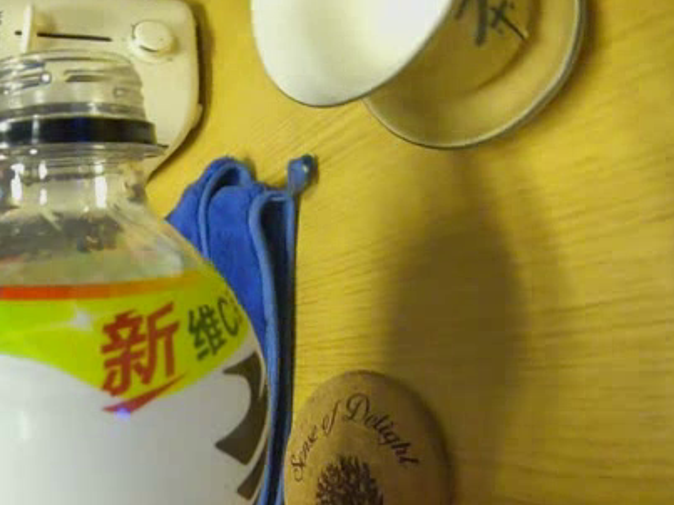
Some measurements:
Q: the depth at the point at (544, 127)?
Options: 352 mm | 1667 mm | 162 mm | 766 mm
A: 162 mm
Q: How far away does the point at (159, 499) sit from the point where this was shot?
Options: 62 mm | 102 mm
A: 62 mm
Q: How much distance separates the camera from the point at (168, 462)?
Options: 135 mm | 63 mm
A: 63 mm
Q: Which is closest to the camera between the point at (15, 328) and the point at (385, 336)?
Options: the point at (385, 336) | the point at (15, 328)
A: the point at (15, 328)
Q: What's the range from the camera to the point at (116, 283)?
Options: 66 mm | 36 mm | 121 mm | 20 mm
A: 66 mm
Q: The point at (116, 265) is how far from the camera?
Options: 32 mm | 69 mm
A: 69 mm
Q: Judging from the image, how far is the point at (116, 265) from the point at (544, 127)?
Options: 145 mm | 282 mm
A: 145 mm
